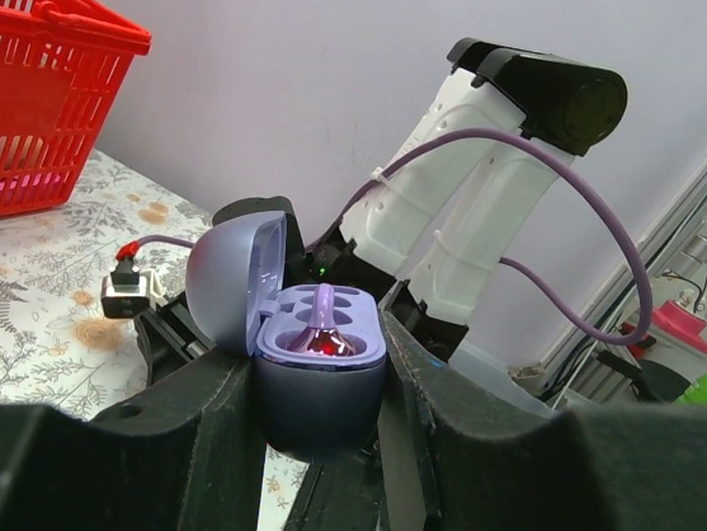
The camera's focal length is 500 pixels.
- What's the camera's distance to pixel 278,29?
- Around 73.6 centimetres.
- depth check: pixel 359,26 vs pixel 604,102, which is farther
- Pixel 359,26.
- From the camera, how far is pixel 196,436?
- Around 6.3 centimetres.
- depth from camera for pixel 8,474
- Around 3.1 centimetres.
